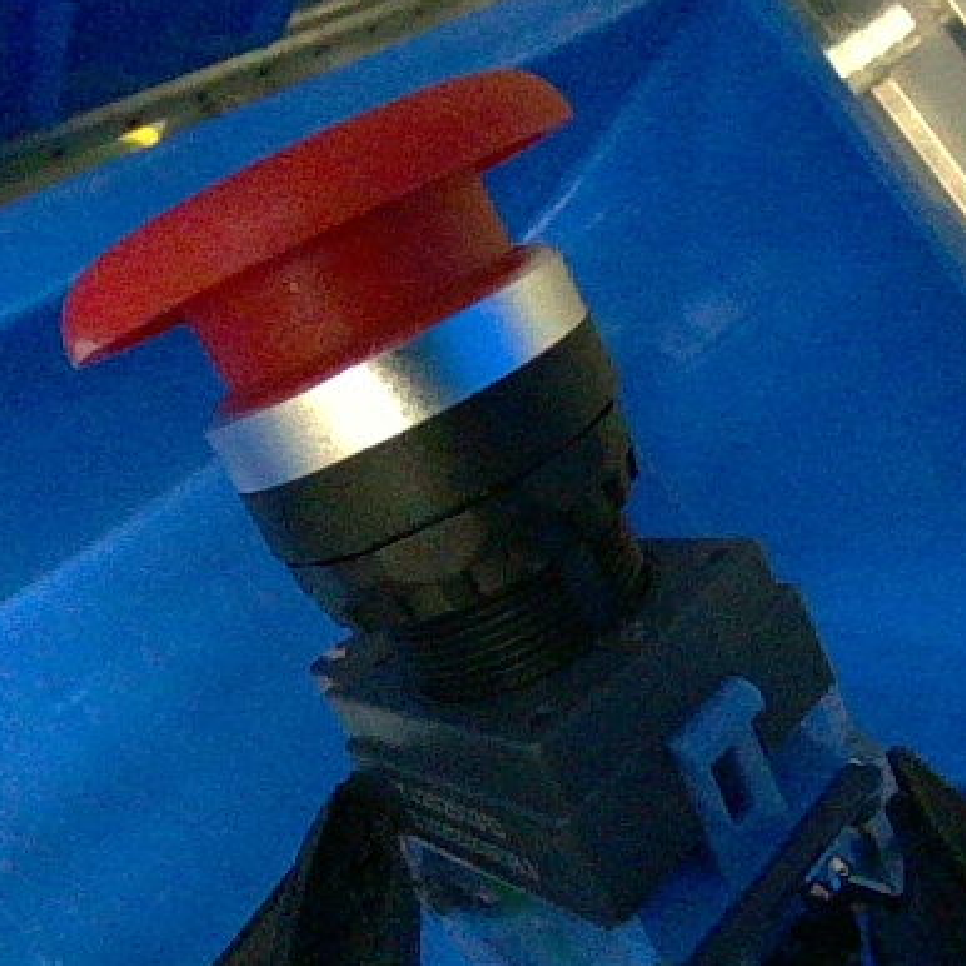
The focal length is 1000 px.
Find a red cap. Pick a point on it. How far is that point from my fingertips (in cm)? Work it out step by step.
Where the fingertips would meet: at (640, 789), depth ≈ 10.0 cm
Red cap: at (364, 233), depth ≈ 6.8 cm
Ahead = object depth - fingertip depth = 6.8 - 10.0 = -3.2 cm
Right of the fingertips ≈ -2.1 cm
Down from the fingertips ≈ -4.5 cm
Straight-line distance = sqrt(ahead^2 + right^2 + down^2) = sqrt((-3.2)^2 + (-2.1)^2 + (-4.5)^2) = 5.9 cm
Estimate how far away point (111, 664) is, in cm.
30.2
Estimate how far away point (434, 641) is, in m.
0.077
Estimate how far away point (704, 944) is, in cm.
7.6
